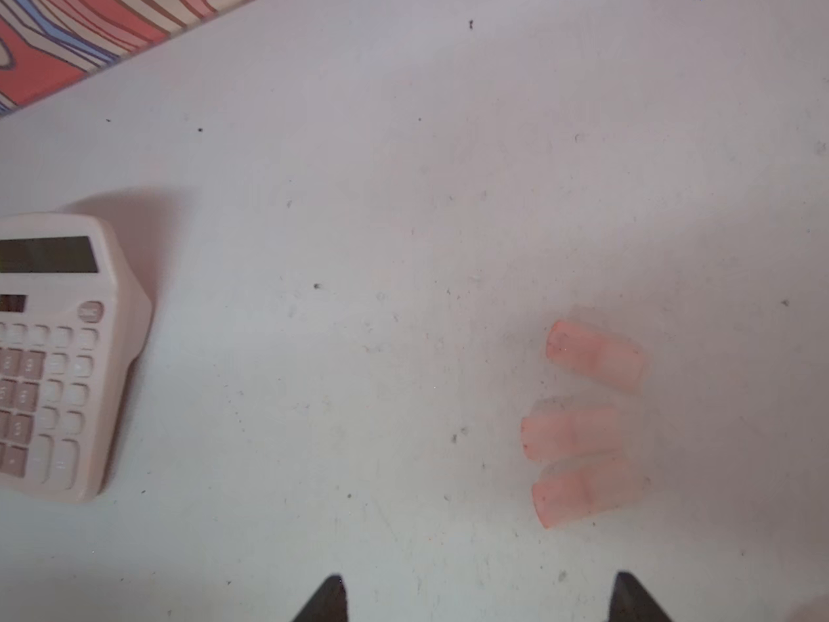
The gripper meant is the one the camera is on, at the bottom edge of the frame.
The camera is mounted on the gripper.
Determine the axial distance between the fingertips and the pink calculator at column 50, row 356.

about 15.8 centimetres

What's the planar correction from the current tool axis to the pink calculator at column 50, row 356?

left: 23.1 centimetres, down: 2.8 centimetres

